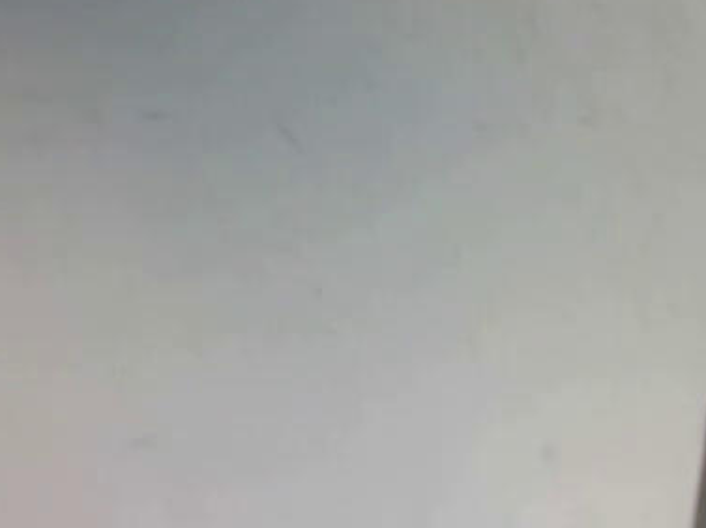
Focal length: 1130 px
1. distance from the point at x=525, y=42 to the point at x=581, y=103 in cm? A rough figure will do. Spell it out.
two centimetres
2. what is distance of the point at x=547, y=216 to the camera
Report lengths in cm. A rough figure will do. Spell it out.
twenty-five centimetres
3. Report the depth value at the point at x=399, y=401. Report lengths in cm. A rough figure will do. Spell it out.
twenty-three centimetres
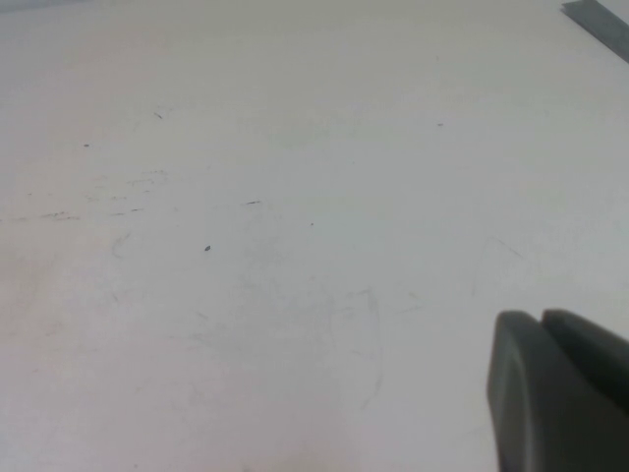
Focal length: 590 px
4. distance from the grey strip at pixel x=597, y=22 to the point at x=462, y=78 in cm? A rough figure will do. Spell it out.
seventeen centimetres
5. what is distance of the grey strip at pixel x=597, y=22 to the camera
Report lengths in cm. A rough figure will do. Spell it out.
fifty-six centimetres
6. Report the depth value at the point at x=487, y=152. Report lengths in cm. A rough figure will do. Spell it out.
forty-three centimetres
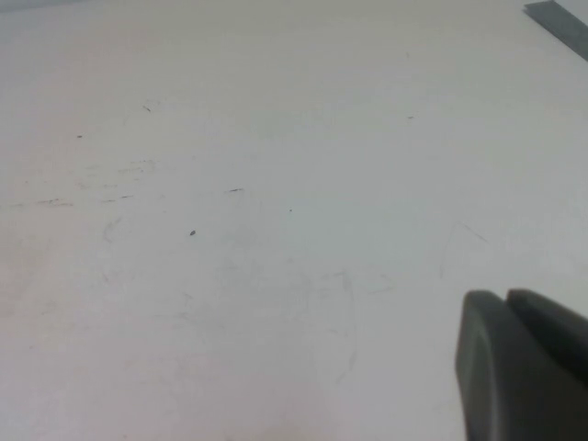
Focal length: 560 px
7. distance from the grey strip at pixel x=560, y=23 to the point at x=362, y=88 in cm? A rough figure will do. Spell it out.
twenty-three centimetres
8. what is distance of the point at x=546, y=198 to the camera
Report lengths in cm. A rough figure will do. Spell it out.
thirty-eight centimetres
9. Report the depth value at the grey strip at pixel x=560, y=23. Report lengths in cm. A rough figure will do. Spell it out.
fifty-six centimetres
